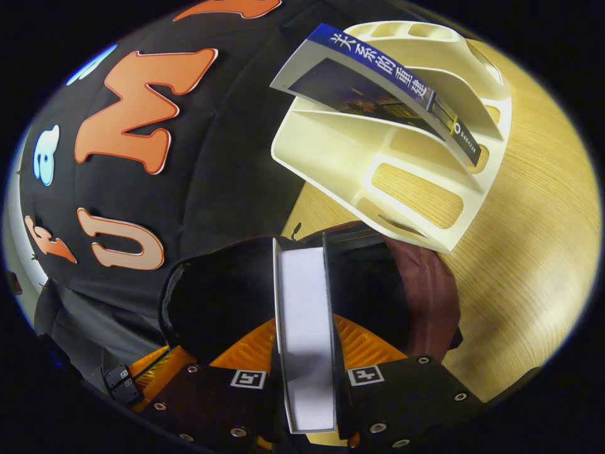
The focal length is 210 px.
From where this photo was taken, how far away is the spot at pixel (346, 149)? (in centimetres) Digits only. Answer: 30.5
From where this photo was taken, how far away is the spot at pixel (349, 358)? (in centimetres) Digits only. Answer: 8.1
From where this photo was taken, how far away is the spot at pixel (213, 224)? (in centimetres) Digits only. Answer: 54.3
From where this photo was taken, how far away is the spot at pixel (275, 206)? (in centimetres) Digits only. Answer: 59.5
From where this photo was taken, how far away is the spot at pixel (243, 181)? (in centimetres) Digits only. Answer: 50.4
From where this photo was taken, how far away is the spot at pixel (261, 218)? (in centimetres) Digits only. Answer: 59.8
